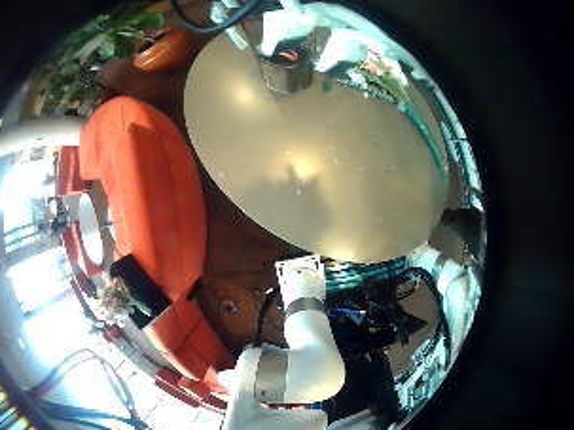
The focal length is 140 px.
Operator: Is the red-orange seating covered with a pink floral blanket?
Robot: No, it isn't.
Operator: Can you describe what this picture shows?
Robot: A fisheye view of a bright room with a large, shiny, mostly bare tabletop, red-orange seating, green plants, a white robot arm and bundles of cables.
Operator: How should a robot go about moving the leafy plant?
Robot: Hold it by its pot rather than by the leaves, and keep it upright.
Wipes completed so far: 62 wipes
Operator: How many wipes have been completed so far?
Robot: 62 wipes
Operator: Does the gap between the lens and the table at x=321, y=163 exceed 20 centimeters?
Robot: Yes.
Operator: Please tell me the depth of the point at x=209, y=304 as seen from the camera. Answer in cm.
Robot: 109.8 centimeters.
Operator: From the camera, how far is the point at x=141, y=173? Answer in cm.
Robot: 41.3 centimeters.
